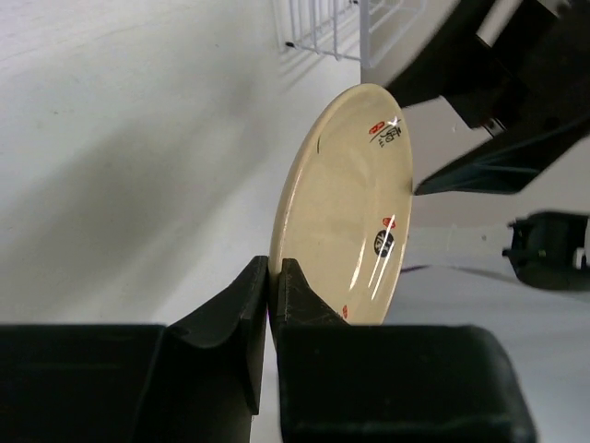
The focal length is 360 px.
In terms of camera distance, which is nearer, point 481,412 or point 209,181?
point 481,412

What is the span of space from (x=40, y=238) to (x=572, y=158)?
86.5cm

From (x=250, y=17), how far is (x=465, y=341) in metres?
0.42

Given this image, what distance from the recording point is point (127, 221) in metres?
0.30

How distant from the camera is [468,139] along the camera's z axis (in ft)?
2.60

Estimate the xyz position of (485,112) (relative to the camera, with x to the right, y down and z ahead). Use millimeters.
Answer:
(144, -82, 261)

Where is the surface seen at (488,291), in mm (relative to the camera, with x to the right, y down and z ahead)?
(581, 192, 1043)

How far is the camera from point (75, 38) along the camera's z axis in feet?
0.75

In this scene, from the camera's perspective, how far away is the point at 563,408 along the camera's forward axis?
1.31 m

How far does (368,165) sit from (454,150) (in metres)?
0.71

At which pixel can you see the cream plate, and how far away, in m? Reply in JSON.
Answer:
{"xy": [346, 203], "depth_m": 0.198}

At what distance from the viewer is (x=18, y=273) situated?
9.05 inches

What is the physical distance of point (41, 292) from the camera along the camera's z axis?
0.805 feet

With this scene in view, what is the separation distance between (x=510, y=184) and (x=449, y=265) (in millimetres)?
346

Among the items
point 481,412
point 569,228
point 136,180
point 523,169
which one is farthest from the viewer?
point 569,228

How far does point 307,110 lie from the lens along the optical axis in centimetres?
54.6

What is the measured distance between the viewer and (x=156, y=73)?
0.29m

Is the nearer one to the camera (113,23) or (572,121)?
(572,121)
